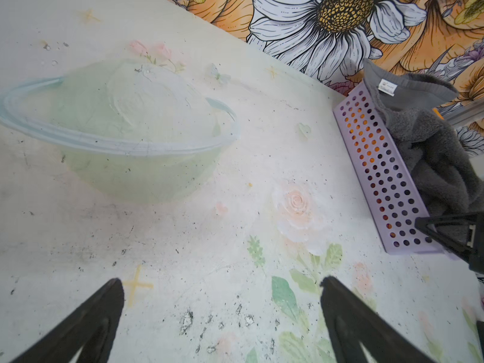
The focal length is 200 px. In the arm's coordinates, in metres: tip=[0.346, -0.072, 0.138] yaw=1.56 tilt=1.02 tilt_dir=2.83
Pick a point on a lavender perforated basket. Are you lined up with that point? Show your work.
Lavender perforated basket: at (393, 198)
Going straight down, the gripper lands at: (165, 292)
Offset right in the picture: about 0.382 m
Offset up in the picture: about 0.135 m
Picture right, in the arm's axes = (cos(yaw), sin(yaw)) = (cos(1.56), sin(1.56)) = (0.011, 1.000)
Picture up, in the arm's axes = (-sin(yaw), cos(yaw)) = (-1.000, 0.011)
Move = offset right * picture right + offset up * picture up = 0.382 * (0.011, 1.000) + 0.135 * (-1.000, 0.011) = (-0.131, 0.383) m
Target = tip + move = (0.346, -0.072) + (-0.131, 0.383) = (0.215, 0.311) m
Length of the move = sqrt((-0.131)^2 + 0.383^2) = 0.405 m
Lined up (within 0.02 m)? 0.405 >= 0.02, so no
